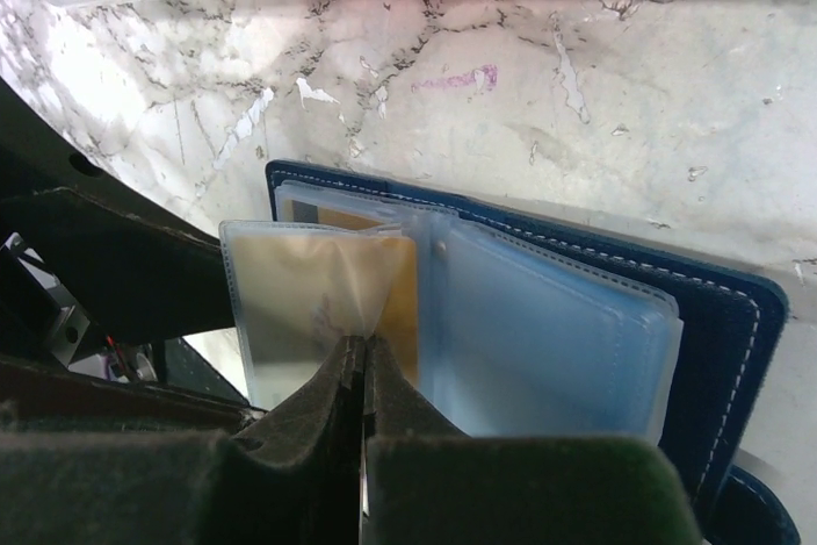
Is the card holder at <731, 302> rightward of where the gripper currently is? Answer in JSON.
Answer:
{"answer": true}
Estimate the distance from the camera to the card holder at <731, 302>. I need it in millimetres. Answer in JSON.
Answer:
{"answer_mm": 96}
